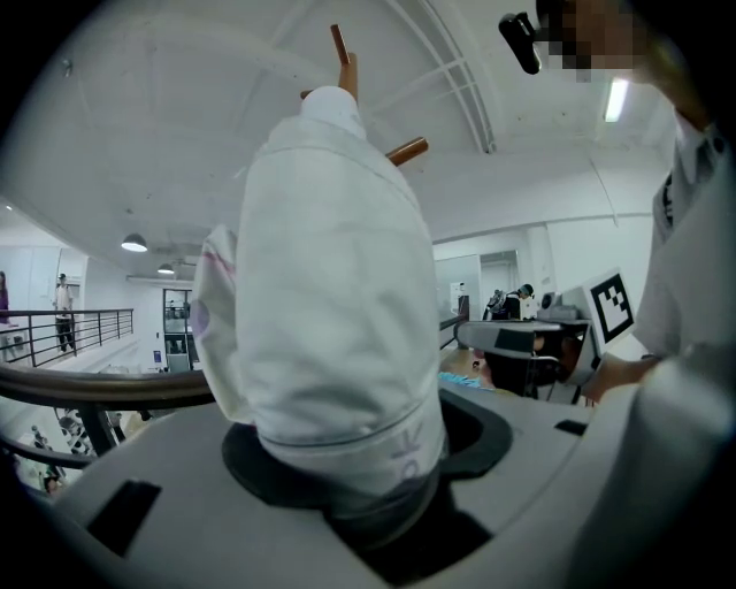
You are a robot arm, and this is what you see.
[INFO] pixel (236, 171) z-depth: 2.2 m
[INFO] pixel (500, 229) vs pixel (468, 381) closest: pixel (468, 381)
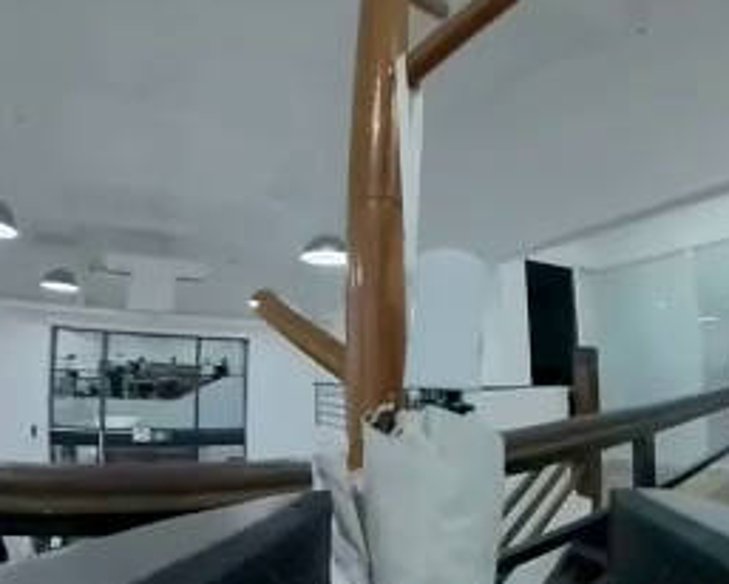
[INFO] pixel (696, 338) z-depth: 3.6 m
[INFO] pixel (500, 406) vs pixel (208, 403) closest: pixel (500, 406)
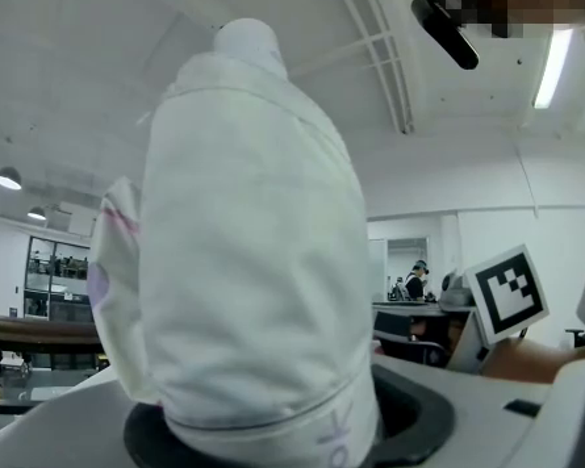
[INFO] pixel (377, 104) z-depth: 2.5 m
